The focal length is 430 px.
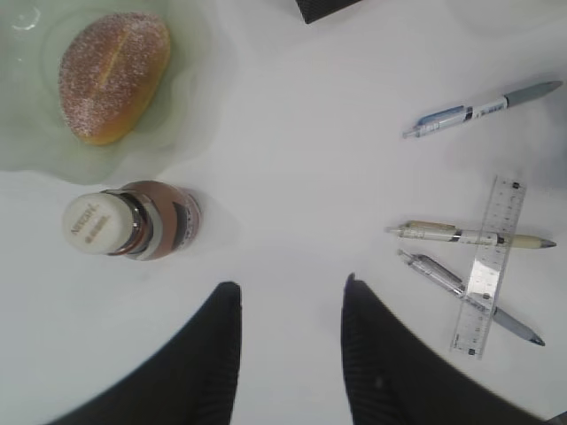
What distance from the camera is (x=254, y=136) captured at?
1.272ft

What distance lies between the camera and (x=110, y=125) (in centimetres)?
34.2

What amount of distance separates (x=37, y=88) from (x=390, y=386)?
405 mm

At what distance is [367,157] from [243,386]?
22.9 centimetres

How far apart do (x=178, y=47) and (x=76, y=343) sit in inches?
10.53

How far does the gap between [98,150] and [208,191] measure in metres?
0.10

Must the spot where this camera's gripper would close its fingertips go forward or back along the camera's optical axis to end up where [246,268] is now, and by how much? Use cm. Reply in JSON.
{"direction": "forward", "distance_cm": 26.4}

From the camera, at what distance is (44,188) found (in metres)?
0.38

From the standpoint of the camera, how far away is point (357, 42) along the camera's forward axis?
0.39m

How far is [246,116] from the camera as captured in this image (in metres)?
0.39

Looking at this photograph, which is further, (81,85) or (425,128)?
(425,128)

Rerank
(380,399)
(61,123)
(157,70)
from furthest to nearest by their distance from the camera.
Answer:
(61,123), (157,70), (380,399)

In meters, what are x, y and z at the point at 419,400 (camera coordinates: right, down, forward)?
(0.021, 0.031, 0.067)

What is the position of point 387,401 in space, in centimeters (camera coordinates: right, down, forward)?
(1.8, 3.6, 7.8)

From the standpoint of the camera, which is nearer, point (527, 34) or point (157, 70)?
point (157, 70)

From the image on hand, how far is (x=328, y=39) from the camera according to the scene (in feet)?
1.28

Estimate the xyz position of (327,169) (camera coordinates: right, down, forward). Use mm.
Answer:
(39, -25, 388)

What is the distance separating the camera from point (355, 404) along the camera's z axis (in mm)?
104

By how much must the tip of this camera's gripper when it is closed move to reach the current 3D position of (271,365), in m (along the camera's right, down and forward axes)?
(-0.013, 0.115, 0.263)

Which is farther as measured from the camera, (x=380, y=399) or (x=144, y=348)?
(x=144, y=348)

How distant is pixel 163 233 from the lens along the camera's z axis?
0.28 metres

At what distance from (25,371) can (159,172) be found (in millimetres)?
208

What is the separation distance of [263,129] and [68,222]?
20.4 centimetres

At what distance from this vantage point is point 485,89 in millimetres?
392

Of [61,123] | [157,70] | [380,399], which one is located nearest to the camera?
[380,399]

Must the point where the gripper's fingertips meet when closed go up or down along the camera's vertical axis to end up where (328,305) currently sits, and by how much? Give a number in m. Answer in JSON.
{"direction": "down", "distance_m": 0.063}

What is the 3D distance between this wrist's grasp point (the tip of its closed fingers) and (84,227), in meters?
0.14
